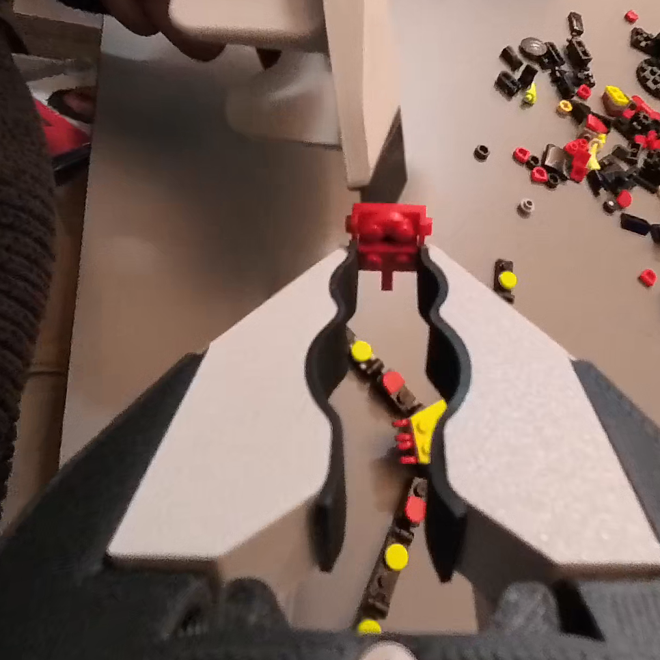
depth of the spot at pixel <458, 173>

Around 0.268 metres.

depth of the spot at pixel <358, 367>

Around 0.222 metres.

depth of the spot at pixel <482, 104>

Around 0.287 metres.

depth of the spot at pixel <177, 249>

Around 0.224 metres.

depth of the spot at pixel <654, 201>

Around 0.290 metres.

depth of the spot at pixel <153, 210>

Around 0.228 metres.

